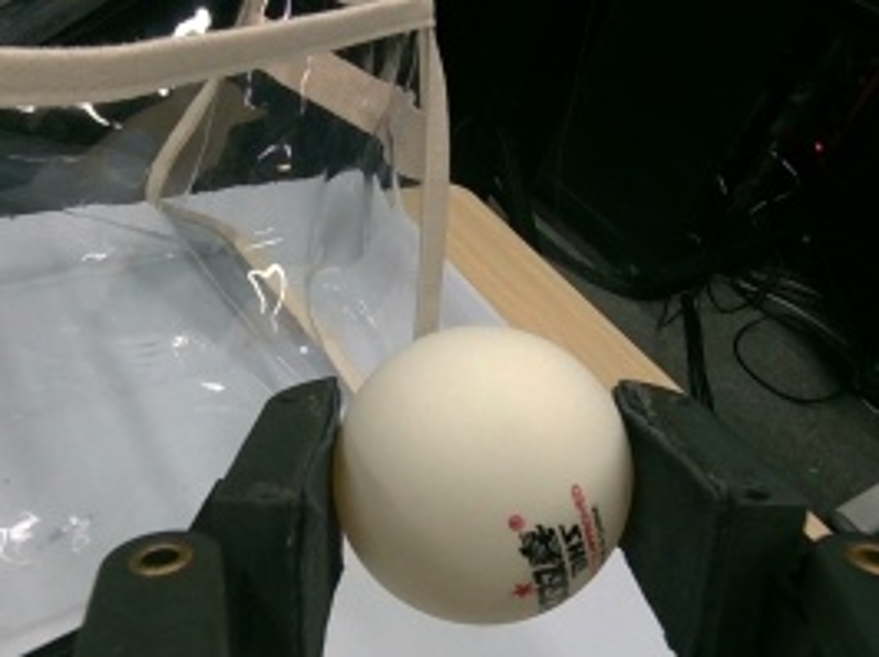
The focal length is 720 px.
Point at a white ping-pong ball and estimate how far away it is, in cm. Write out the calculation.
Pixel: (480, 473)
Opposite edges: (379, 370), (589, 580)
Size in the image = √((589 − 379)² + (580 − 370)²) = 297 px
True size ≈ 3.7 cm
Distance from the camera = focal length × true size ÷ size in the image = 720 × 3.7 ÷ 297 = 9.0 cm
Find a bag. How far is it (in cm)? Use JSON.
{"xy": [31, 315], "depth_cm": 37.6}
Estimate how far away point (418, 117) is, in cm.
25.6
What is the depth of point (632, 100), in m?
1.393
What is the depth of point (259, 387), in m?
0.371
